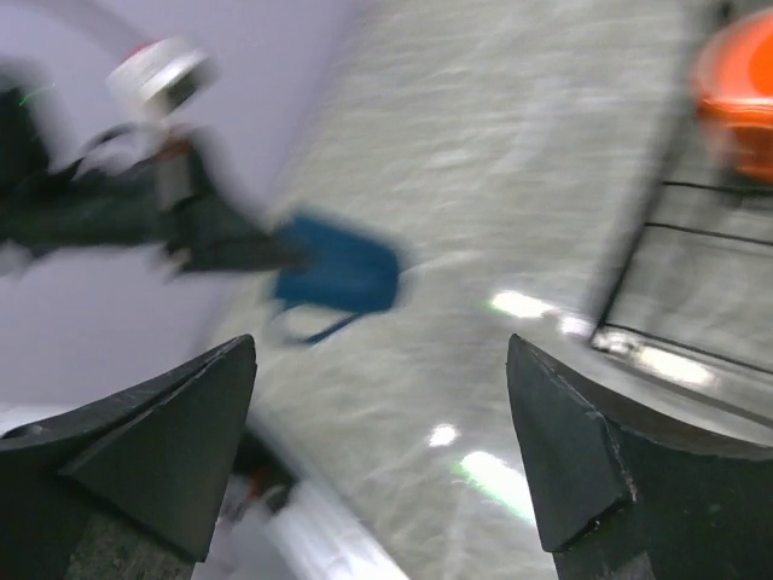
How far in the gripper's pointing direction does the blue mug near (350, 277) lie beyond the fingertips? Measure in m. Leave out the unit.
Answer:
0.166
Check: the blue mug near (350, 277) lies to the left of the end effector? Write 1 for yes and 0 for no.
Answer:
1
